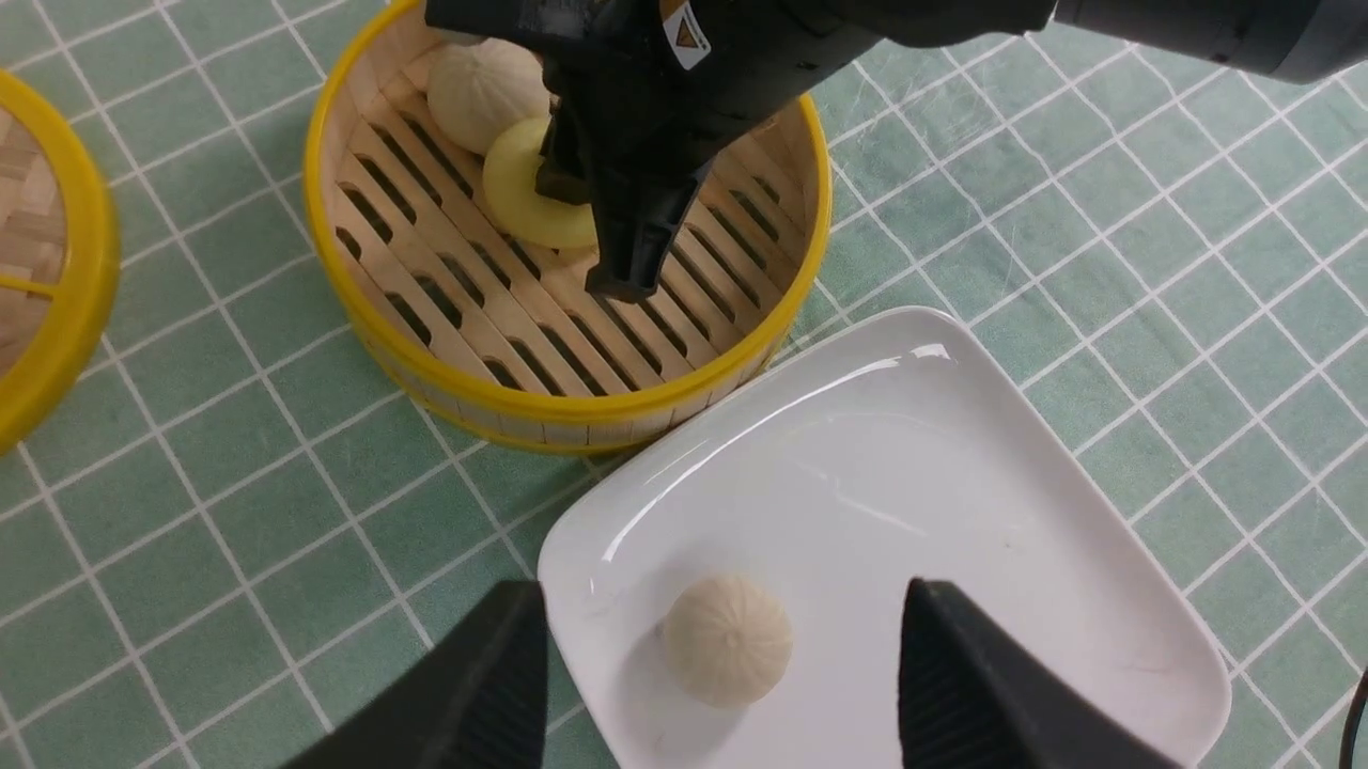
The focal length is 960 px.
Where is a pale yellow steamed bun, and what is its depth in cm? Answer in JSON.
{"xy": [525, 198], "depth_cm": 41.6}
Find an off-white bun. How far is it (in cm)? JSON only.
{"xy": [485, 90], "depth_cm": 42.1}
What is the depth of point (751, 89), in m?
0.28
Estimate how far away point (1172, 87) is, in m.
0.54
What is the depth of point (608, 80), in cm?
29.9
